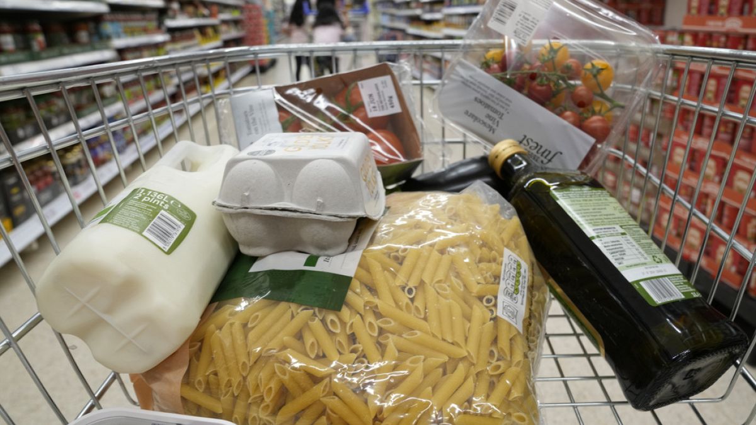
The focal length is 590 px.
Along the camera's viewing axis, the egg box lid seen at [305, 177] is 40.9 centimeters out.
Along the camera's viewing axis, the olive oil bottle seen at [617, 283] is 42.7 centimeters out.
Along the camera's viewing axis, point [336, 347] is 39.2 centimeters out.
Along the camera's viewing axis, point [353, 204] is 41.2 centimeters out.
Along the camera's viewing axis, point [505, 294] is 43.6 centimeters out.
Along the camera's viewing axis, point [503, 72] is 62.4 centimeters out.
